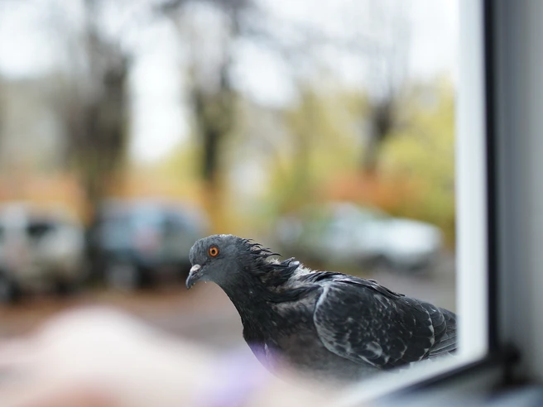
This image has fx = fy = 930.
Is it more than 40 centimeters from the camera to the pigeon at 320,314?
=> yes
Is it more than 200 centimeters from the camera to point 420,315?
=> no
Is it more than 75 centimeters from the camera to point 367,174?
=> yes
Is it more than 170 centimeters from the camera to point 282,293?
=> no
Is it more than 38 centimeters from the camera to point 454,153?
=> yes
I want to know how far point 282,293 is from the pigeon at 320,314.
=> 0.038 meters
